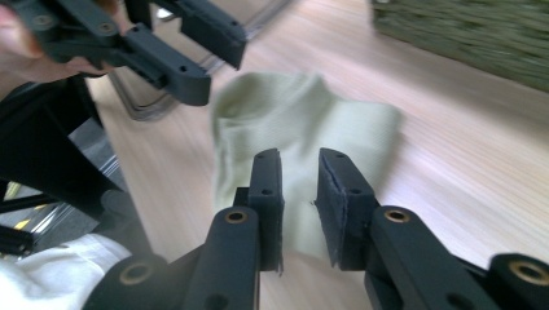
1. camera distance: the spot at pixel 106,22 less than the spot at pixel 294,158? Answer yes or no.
yes
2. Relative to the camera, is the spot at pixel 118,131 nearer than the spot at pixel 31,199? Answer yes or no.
yes
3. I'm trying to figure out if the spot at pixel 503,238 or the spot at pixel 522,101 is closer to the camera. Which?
the spot at pixel 503,238
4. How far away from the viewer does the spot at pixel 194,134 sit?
20.7cm
